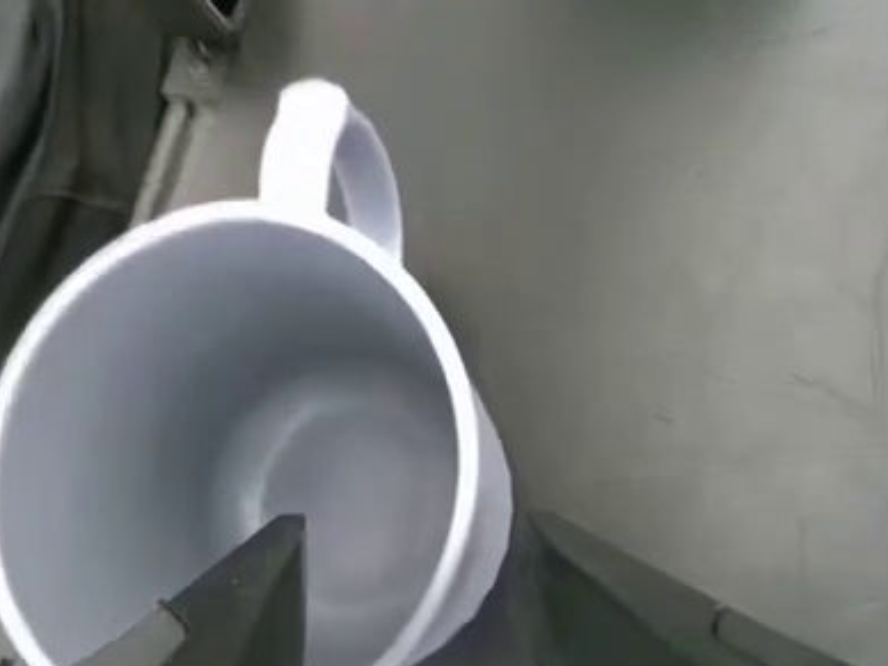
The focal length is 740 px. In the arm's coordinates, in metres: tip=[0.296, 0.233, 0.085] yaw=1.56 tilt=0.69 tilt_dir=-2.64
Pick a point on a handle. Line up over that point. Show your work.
Handle: at (323, 140)
Going straight down, the gripper lands at: (512, 560)
Gap right in the image ≈ -0.017 m
Gap up in the image ≈ 0.074 m
Image right, in the arm's axes = (cos(yaw), sin(yaw)) = (cos(1.56), sin(1.56)) = (0.011, 1.000)
Image up, in the arm's axes = (-sin(yaw), cos(yaw)) = (-1.000, 0.011)
Move = gap right × image right + gap up × image up = -0.017 × (0.011, 1.000) + 0.074 × (-1.000, 0.011) = (-0.074, -0.016) m
New position = tip + move = (0.296, 0.233) + (-0.074, -0.016) = (0.222, 0.217) m
Length of the move = √((-0.074)² + (-0.016)²) = 0.076 m
Already lined up (within 0.02 m)? 0.076 ≥ 0.02, so no
